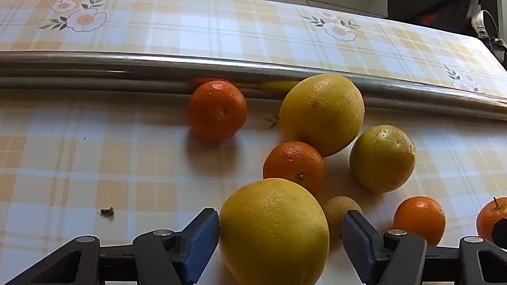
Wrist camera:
From where the picture was taken, the large orange at x=217, y=107 is about 21.6 cm away.
A gripper closing on the large orange at x=217, y=107 needs an opening of about 3.8 cm.
Seen from the camera, the green-yellow fruit at x=272, y=222 lies at a depth of 14.6 cm.
